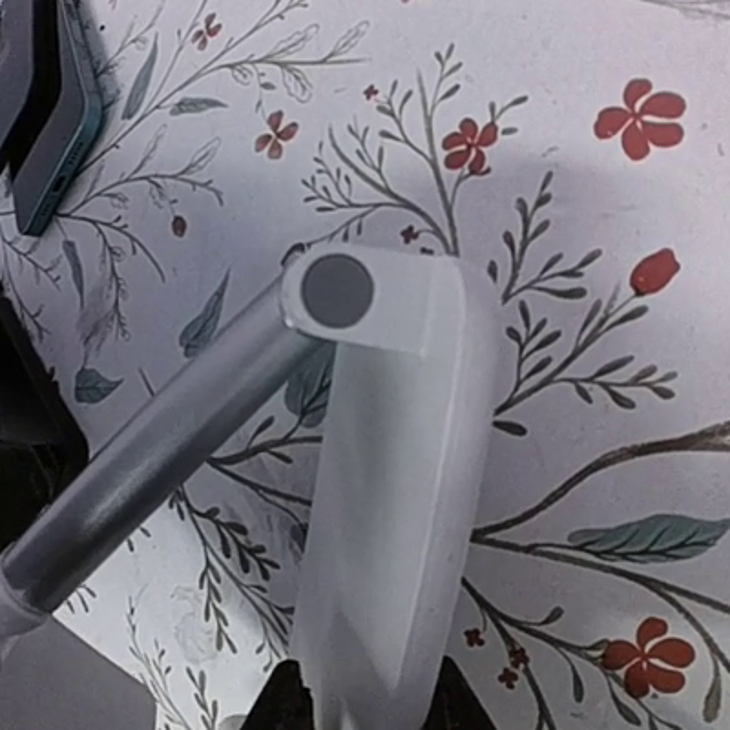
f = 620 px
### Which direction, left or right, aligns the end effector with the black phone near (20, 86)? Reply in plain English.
Relative to my fingers, the black phone near (20, 86) is on my left.

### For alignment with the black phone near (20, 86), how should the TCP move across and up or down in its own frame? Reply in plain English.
The sideways and vertical offset from the gripper's axis to the black phone near (20, 86) is 15.3 centimetres left and 10.2 centimetres up.

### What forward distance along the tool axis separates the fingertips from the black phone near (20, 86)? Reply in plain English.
The axial distance from the jaws to the black phone near (20, 86) is 20.7 centimetres.

